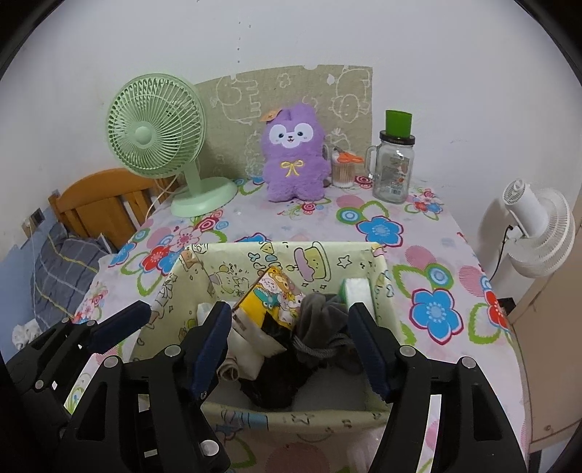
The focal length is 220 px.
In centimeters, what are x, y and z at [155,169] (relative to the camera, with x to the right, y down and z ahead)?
(-25.6, -15.3, 35.4)

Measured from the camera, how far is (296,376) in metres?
0.174

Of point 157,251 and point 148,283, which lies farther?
point 157,251

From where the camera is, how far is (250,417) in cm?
9.7

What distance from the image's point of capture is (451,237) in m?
0.330

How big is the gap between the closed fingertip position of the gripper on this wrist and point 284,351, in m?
0.059

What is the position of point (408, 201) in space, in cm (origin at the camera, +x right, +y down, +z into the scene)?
(25.5, -10.3, 42.5)

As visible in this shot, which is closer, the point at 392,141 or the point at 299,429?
the point at 299,429

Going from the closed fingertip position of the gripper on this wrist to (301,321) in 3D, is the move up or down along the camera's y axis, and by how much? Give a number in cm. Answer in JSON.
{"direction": "down", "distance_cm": 1.9}

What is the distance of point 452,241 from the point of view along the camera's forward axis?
1.056ft

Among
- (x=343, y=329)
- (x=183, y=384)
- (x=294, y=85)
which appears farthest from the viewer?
(x=294, y=85)

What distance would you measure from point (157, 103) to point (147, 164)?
120 mm

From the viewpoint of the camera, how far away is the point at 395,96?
1.273ft

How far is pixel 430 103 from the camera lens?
37.4 cm

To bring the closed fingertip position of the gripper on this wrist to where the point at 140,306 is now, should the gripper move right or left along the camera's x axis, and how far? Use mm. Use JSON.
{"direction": "left", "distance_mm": 106}

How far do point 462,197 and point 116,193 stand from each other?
115.2 cm

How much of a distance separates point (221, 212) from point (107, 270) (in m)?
0.285

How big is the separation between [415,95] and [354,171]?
0.851ft

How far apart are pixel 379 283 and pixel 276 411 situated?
0.496 ft

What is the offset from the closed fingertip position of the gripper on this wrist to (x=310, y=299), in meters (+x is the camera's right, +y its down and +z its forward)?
(0.015, 0.002, 0.039)

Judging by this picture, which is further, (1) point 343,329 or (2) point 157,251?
(2) point 157,251

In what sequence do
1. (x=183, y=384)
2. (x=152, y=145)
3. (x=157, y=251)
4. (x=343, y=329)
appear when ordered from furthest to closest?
(x=157, y=251) → (x=152, y=145) → (x=343, y=329) → (x=183, y=384)

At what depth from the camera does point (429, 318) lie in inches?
8.97

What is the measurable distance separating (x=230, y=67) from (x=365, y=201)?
446 millimetres

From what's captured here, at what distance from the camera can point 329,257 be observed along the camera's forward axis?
0.205 meters

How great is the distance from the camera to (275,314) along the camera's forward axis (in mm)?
174

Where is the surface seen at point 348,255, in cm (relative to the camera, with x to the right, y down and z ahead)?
(5.4, 0.5, 20.1)
